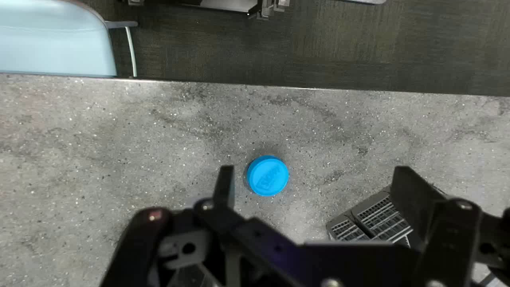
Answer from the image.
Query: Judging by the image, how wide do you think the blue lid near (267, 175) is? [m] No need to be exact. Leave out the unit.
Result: 0.07
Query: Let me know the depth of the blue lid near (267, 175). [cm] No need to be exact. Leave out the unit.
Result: 52
